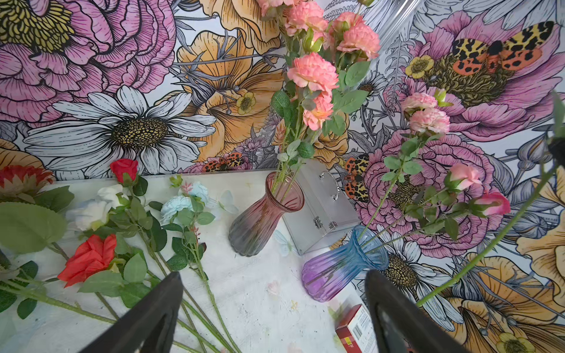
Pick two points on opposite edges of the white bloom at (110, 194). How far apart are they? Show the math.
Real span ~ 4.4 cm
Edges: (109, 186), (114, 207)
Span in the image = sqrt((114 - 109)**2 + (207 - 186)**2) = 22 px
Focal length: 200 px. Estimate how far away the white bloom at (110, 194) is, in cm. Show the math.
Depth = focal length * real span / span in the image = 200 * 4.4 / 22 = 40.0 cm
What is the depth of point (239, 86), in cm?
49.4
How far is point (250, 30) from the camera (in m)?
0.411
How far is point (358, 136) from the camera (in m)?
0.700
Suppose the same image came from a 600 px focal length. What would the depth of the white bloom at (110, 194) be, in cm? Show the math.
Depth = focal length * real span / span in the image = 600 * 4.4 / 22 = 120.0 cm
